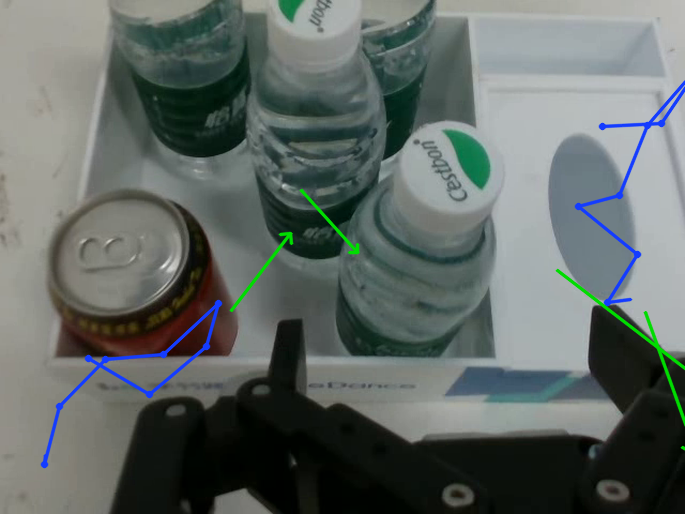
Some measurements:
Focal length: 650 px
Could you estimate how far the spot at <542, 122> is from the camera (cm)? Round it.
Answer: 33 cm
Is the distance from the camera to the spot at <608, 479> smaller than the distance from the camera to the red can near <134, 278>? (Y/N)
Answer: Y
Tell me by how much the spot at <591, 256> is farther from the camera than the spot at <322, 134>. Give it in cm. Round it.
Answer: 6 cm
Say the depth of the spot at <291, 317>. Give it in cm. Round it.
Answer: 36 cm
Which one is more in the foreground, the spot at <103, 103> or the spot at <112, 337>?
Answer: the spot at <112, 337>
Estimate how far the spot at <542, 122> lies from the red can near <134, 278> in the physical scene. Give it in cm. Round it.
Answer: 21 cm
